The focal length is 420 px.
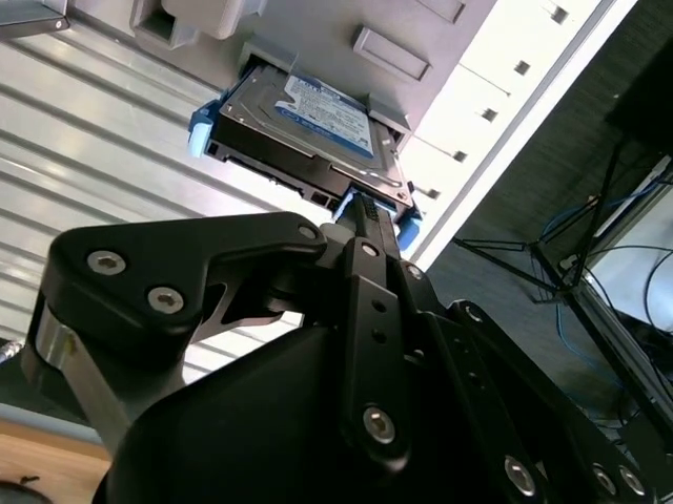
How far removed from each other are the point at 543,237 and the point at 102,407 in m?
1.326

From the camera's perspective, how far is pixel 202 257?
0.087 m

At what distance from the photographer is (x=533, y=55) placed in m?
0.307

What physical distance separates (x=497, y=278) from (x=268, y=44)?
1.343 meters

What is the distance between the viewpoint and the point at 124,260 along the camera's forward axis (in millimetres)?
77

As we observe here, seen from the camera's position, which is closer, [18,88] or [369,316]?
[369,316]

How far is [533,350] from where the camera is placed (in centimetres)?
162.9

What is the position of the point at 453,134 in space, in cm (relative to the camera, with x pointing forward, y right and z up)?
(34.0, 9.7, 9.4)

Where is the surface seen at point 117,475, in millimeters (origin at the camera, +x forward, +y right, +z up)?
(52, -28, -29)

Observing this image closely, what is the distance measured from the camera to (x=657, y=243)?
3.967 feet

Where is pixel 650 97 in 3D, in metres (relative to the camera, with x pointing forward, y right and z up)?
(1.078, 0.826, 0.400)

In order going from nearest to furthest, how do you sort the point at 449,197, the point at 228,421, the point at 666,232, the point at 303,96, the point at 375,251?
1. the point at 228,421
2. the point at 375,251
3. the point at 303,96
4. the point at 449,197
5. the point at 666,232

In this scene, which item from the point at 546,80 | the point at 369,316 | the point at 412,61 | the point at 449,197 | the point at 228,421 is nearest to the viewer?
the point at 228,421

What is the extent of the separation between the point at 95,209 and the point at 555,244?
4.362ft

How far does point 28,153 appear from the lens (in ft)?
1.152

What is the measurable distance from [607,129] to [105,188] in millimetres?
1280

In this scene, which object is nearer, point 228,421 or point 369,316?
point 228,421

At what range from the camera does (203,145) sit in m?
0.181

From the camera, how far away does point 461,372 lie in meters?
0.083

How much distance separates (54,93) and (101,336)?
34.1 cm

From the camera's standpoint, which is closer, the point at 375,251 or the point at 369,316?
the point at 369,316

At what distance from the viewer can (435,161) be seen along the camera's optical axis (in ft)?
1.159
